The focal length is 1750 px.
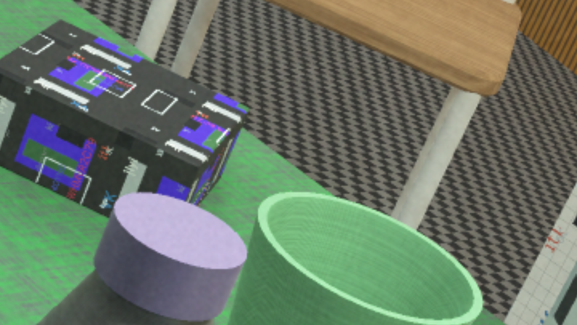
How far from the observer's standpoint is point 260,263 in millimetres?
527

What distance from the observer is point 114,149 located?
2.228 feet

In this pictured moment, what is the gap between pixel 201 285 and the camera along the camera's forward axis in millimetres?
358

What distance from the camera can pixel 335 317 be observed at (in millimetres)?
512

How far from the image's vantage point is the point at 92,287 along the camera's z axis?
367 mm
